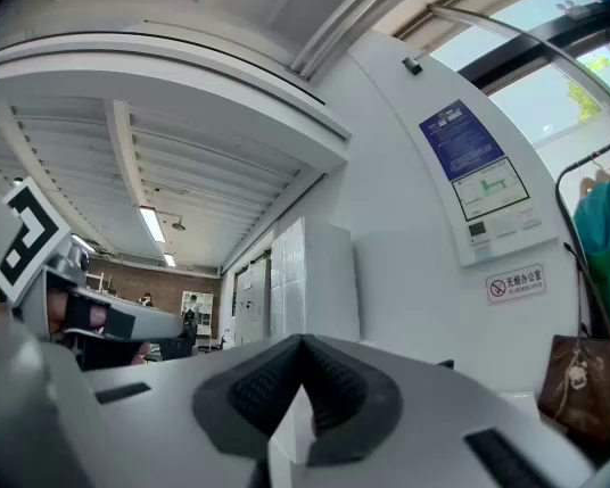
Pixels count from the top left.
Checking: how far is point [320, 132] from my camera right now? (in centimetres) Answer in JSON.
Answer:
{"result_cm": 127.3}
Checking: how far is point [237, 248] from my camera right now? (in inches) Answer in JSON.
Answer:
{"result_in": 149.6}
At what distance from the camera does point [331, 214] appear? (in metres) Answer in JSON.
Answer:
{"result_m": 1.421}
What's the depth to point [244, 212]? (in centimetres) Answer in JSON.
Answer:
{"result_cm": 255.5}
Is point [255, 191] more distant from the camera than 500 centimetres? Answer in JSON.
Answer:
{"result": false}
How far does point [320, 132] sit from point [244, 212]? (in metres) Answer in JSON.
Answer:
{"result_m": 1.721}
